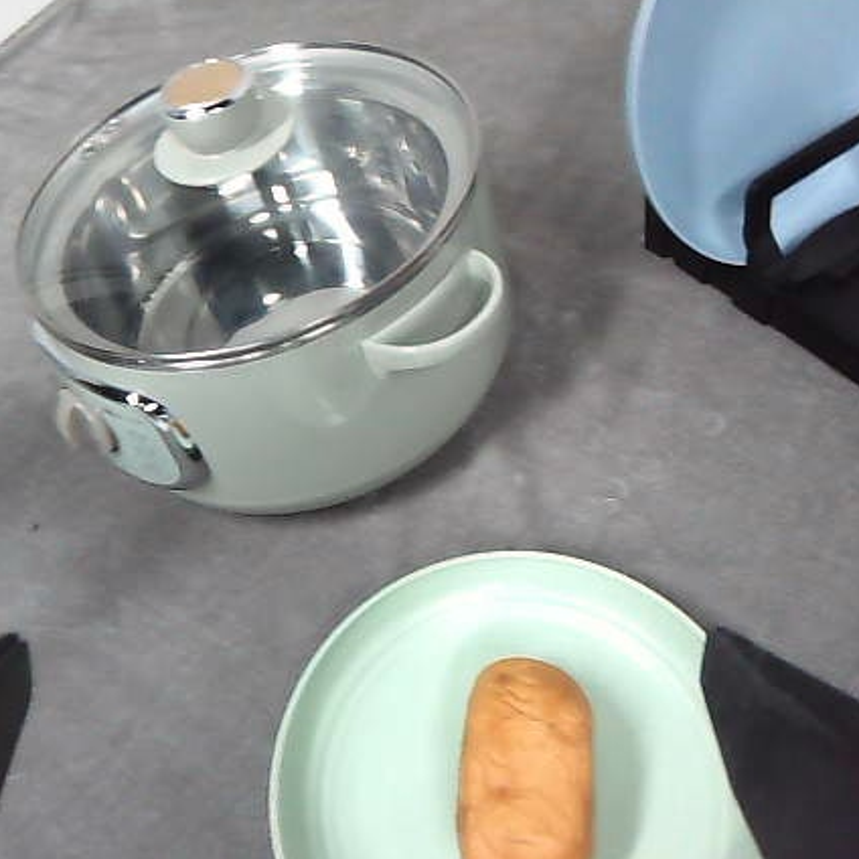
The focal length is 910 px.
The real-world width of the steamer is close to 0.226 m.
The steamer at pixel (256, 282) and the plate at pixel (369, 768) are 0.309 m apart.
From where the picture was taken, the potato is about 0.336 m away.
